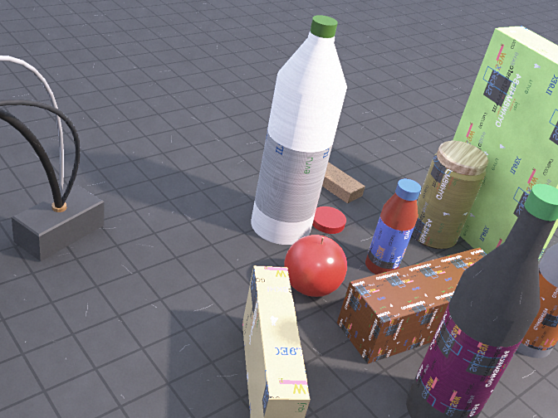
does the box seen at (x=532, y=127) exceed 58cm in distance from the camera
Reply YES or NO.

YES.

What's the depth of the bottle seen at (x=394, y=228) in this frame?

About 85.2cm.

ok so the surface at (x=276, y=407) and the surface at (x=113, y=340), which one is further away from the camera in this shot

The surface at (x=113, y=340).

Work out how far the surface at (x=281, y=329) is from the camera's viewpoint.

About 66.1cm.

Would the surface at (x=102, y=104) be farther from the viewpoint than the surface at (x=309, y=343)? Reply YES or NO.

YES.

